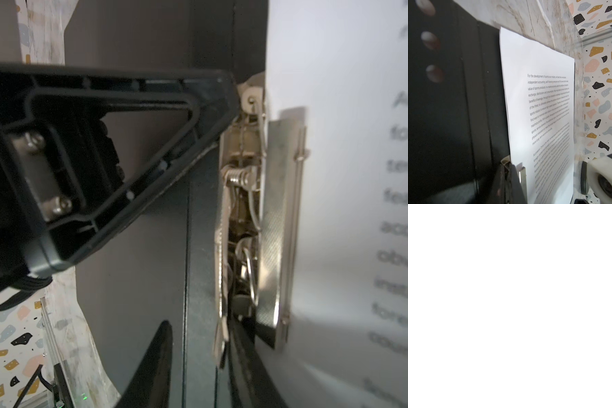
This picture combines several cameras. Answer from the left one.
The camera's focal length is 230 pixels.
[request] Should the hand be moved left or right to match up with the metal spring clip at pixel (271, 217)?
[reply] Pretty sure it's right.
